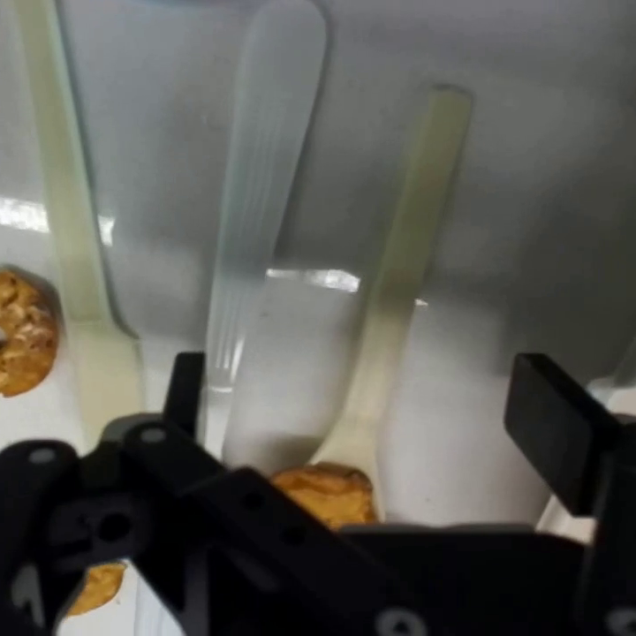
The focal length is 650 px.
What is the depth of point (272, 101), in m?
0.144
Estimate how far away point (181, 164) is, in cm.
15.0
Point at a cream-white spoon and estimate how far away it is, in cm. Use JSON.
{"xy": [373, 362], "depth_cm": 17.3}
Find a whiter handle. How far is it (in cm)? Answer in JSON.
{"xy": [266, 177], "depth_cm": 15.1}
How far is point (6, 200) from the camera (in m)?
0.153
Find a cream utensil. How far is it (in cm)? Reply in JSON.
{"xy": [74, 220], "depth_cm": 15.4}
